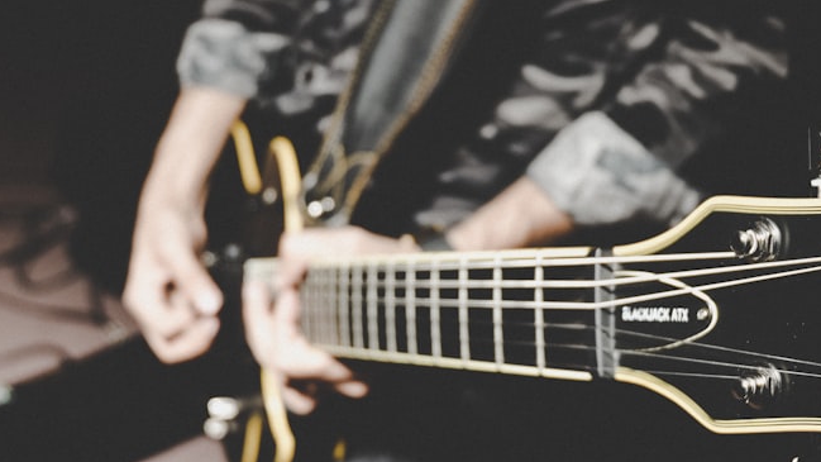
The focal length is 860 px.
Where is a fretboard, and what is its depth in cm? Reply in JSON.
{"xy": [463, 310], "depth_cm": 41.1}
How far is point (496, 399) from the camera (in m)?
0.561
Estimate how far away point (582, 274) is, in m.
0.363
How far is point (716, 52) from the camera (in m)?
0.481
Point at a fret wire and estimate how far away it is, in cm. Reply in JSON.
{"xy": [540, 315], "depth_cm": 37.6}
